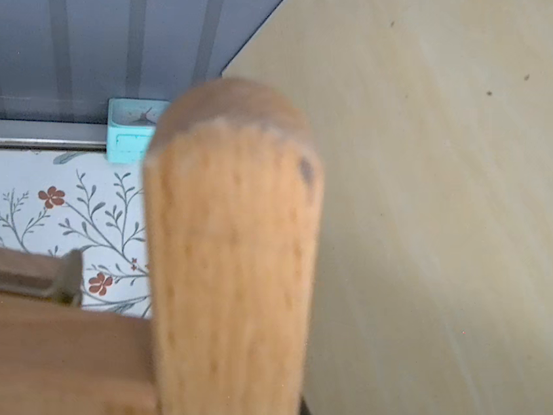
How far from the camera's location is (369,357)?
239 millimetres

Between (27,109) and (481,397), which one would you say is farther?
(27,109)

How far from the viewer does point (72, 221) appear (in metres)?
0.322

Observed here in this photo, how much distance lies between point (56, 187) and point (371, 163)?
9.38 inches

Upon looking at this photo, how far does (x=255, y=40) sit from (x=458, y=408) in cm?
26.4

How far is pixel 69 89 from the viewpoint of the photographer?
0.340 m

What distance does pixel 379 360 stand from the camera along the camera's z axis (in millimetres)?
235

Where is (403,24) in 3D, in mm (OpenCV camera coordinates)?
(73, -100, 256)

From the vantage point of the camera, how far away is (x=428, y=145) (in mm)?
234

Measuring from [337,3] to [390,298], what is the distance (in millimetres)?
180

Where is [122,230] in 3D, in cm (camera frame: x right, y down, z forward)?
(-11.9, 1.5, 33.1)

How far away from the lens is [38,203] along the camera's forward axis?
320 mm

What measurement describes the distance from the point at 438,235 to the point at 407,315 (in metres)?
0.039

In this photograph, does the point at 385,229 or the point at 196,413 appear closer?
the point at 196,413

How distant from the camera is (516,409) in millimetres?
187

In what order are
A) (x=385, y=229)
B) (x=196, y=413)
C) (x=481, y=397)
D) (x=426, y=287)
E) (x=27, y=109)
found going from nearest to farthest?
(x=196, y=413) → (x=481, y=397) → (x=426, y=287) → (x=385, y=229) → (x=27, y=109)

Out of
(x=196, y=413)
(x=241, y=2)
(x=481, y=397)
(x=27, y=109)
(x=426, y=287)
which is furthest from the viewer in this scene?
(x=27, y=109)

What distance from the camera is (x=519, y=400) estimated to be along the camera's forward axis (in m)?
0.187

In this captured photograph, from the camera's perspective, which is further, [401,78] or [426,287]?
[401,78]

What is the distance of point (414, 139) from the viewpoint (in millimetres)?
241

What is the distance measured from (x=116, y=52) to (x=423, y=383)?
28.4cm

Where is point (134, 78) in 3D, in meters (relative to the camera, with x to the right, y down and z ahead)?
(-0.117, -0.099, 0.343)

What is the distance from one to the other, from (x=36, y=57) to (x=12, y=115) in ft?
0.223
